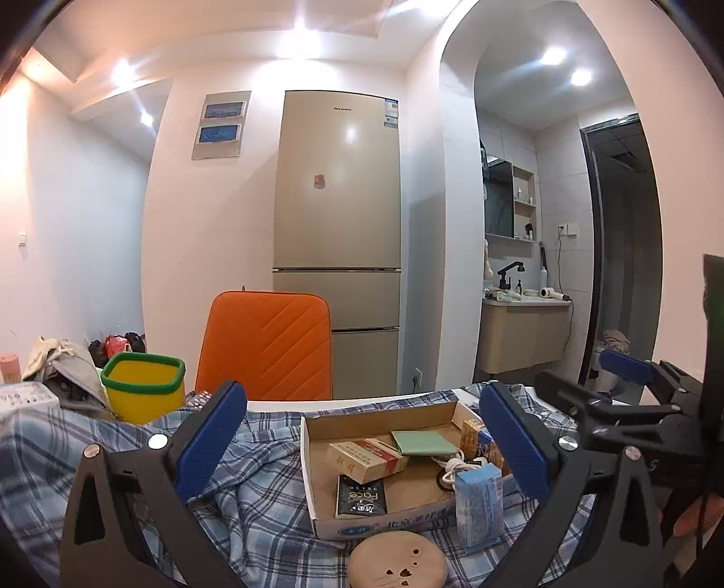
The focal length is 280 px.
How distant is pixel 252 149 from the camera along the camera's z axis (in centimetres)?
138.4

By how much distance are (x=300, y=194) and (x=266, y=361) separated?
67.3 cm

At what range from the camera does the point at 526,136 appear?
1794mm

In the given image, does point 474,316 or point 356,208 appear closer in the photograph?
point 356,208

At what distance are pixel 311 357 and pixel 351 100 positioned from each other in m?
1.087

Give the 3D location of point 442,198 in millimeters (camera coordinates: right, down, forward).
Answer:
(399, -510, 1263)

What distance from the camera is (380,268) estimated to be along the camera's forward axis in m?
1.124

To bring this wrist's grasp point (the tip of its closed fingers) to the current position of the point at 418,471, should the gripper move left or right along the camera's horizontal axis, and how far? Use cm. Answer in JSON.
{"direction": "right", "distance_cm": 7.0}

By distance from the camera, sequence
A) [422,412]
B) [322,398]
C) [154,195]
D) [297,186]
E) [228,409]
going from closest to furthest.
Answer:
[228,409] → [422,412] → [322,398] → [297,186] → [154,195]

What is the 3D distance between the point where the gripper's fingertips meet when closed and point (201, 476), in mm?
86

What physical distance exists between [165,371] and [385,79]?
2.078m

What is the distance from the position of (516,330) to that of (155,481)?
1.647 m

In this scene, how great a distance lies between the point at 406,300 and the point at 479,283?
0.521 meters

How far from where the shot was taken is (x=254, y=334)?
656mm

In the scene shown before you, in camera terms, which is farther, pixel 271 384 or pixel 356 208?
pixel 356 208

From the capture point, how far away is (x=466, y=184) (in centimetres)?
124.8

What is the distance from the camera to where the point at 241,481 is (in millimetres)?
233

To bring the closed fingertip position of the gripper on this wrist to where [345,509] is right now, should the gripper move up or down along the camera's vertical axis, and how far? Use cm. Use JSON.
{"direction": "down", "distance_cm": 15.9}

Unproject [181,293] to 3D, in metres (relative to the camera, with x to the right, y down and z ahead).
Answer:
(-1.063, -0.049, 1.402)

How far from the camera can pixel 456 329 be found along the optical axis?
1326mm

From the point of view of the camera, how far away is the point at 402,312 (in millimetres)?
1749

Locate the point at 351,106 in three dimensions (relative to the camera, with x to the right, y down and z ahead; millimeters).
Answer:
(-41, -856, 1004)

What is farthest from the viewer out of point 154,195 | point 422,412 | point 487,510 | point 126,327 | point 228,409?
point 126,327

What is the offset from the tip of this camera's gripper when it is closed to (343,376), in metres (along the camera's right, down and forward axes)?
(-0.073, 0.277, 1.010)

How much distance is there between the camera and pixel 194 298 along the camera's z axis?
1.427 meters

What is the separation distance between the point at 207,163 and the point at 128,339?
6.702 feet

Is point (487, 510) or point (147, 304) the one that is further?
point (147, 304)
